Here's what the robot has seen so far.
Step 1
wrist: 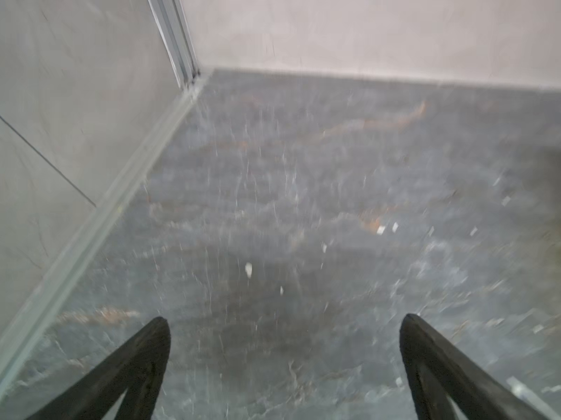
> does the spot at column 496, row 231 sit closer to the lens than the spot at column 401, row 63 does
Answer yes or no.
Yes
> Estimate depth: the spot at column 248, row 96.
36.9 centimetres
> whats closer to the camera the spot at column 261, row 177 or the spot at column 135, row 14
The spot at column 261, row 177
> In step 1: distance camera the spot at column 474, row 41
33.3 centimetres
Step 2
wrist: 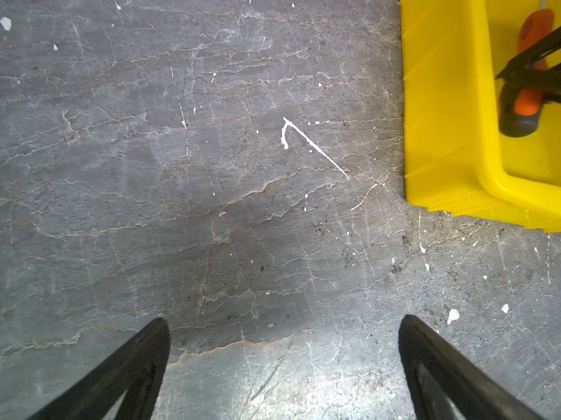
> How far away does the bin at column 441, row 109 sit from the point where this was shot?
16.3 centimetres
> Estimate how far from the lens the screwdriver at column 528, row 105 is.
15.6 centimetres
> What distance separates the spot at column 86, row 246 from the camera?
14.7 centimetres
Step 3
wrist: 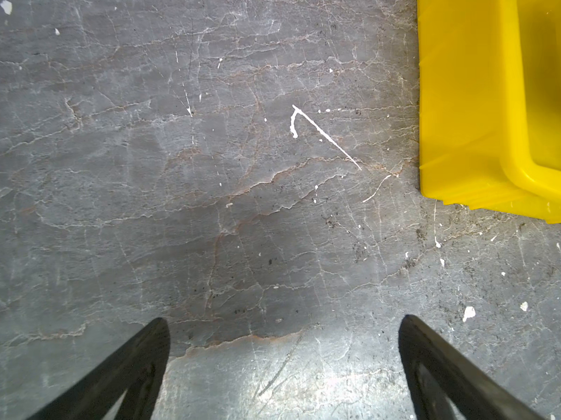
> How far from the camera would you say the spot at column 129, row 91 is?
16.2 centimetres
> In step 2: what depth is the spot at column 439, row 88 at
16.7 centimetres
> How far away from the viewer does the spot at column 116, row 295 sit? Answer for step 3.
14.0 centimetres
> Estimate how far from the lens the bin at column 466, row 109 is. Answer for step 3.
14.7 centimetres
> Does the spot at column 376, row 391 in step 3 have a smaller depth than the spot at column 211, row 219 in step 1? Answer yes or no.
Yes
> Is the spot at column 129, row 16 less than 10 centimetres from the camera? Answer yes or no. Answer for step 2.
No
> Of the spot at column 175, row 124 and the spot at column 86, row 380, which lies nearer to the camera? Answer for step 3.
The spot at column 86, row 380
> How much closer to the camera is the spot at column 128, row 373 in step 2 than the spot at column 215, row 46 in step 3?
10.3 centimetres
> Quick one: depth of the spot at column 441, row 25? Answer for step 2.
17.1 centimetres
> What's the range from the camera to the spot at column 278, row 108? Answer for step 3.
17.7 centimetres
